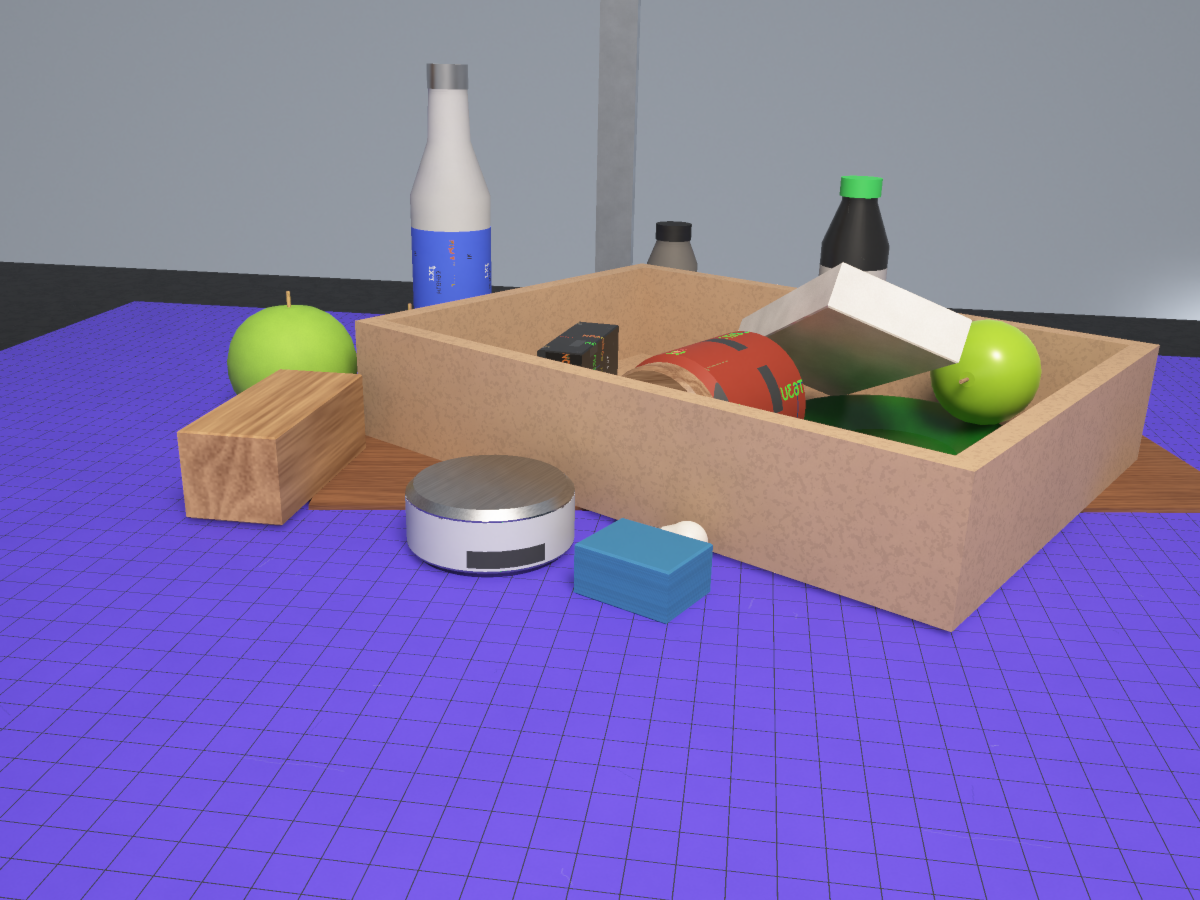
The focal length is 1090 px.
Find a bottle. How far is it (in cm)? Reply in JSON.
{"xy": [449, 199], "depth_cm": 79.5}
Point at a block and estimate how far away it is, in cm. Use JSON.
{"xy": [643, 569], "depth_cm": 48.3}
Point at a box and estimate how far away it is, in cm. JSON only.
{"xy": [859, 331], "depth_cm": 61.3}
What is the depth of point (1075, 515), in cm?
60.5
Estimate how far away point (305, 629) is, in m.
0.474
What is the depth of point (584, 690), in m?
0.433
